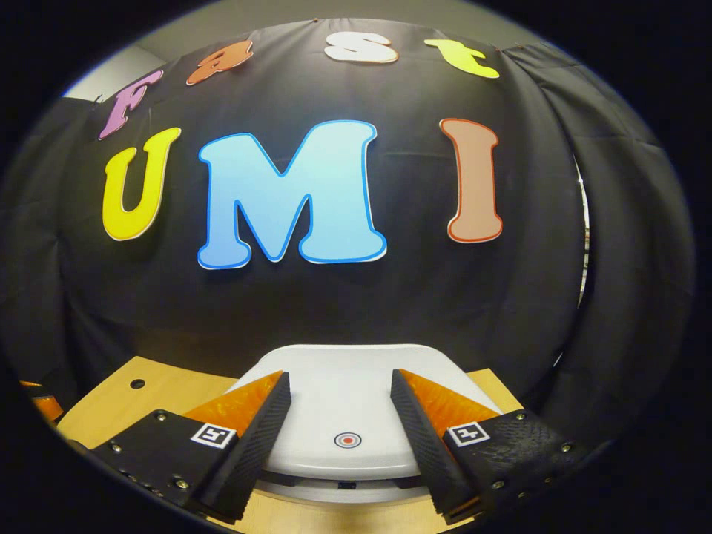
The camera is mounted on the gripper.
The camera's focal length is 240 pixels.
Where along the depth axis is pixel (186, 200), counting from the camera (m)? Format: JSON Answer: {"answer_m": 0.367}
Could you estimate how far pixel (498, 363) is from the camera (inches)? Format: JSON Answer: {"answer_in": 21.3}
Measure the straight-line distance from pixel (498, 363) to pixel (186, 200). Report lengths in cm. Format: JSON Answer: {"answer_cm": 90.7}
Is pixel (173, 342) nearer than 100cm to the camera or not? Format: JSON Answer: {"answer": true}
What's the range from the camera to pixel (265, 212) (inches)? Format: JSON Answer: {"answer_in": 14.8}
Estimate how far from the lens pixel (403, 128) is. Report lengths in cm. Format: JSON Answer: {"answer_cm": 36.4}
